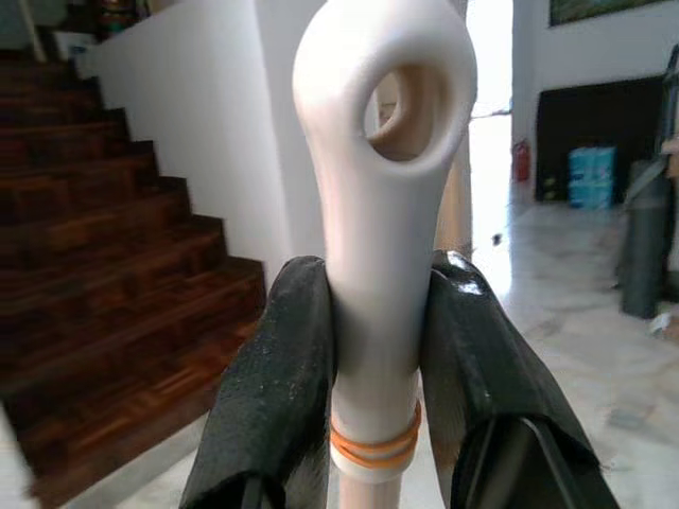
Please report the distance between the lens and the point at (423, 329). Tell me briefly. The camera sees the point at (423, 329) at a depth of 0.085 m.
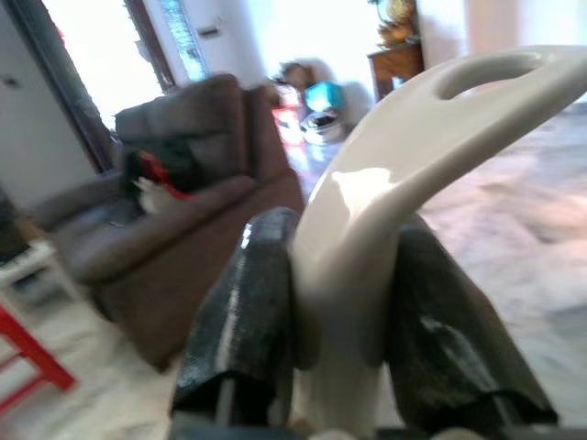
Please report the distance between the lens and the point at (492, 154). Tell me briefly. The camera sees the point at (492, 154) at a depth of 0.060 m.
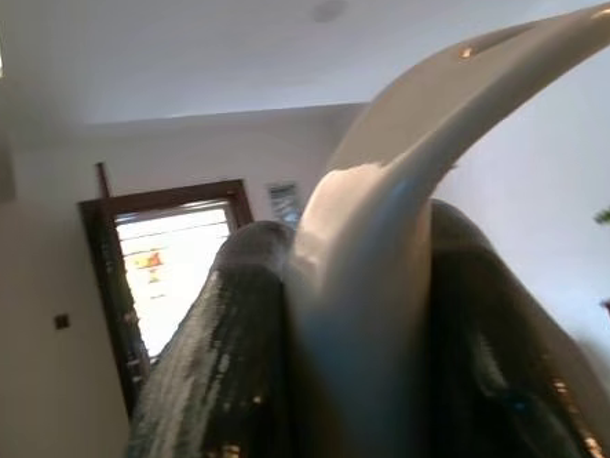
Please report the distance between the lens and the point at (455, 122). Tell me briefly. The camera sees the point at (455, 122) at a depth of 0.061 m.
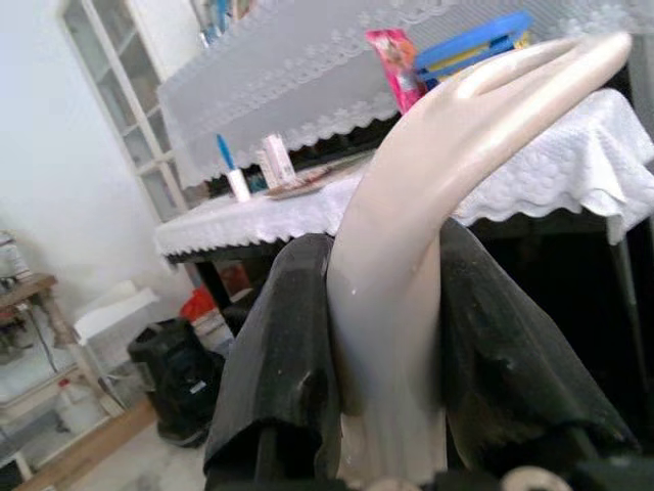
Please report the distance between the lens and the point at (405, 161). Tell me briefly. The camera sees the point at (405, 161) at a depth of 0.062 m.
